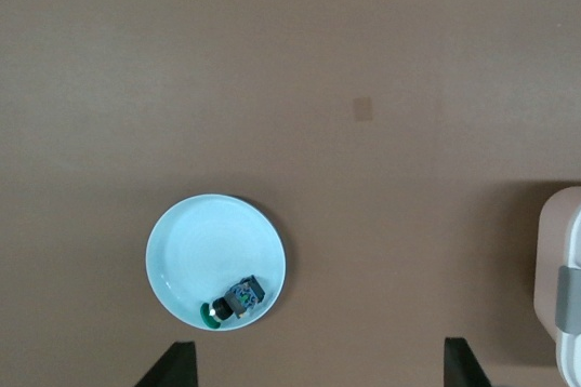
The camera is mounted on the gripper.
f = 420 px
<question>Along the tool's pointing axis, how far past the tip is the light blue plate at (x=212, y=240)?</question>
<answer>39.5 centimetres</answer>
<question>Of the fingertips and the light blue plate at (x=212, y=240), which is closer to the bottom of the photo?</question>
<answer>The fingertips</answer>
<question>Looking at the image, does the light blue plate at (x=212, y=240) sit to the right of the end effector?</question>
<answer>No</answer>
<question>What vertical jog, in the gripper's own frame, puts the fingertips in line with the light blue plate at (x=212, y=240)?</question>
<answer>4.2 centimetres down</answer>
